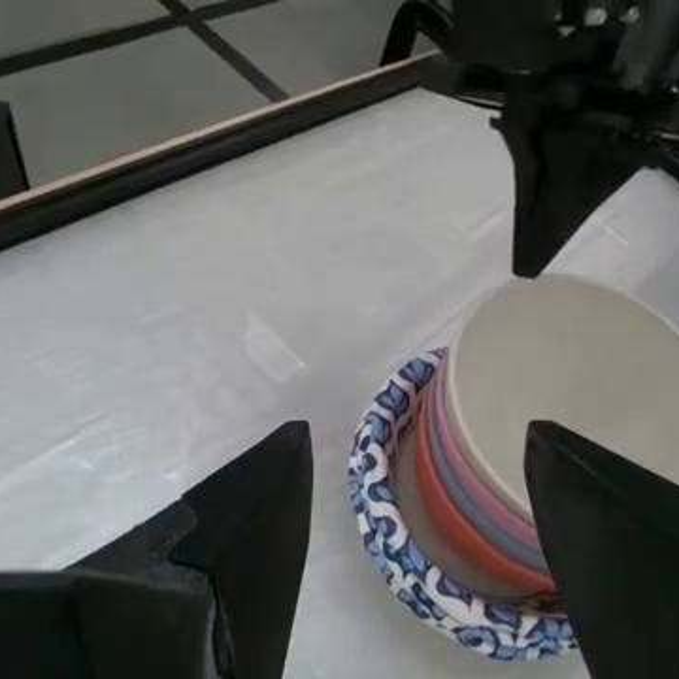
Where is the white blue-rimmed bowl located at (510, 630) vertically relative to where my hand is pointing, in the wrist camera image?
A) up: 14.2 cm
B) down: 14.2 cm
B
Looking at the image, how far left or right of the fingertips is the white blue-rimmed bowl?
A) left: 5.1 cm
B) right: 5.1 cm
B
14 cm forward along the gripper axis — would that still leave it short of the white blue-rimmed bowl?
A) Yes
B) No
B
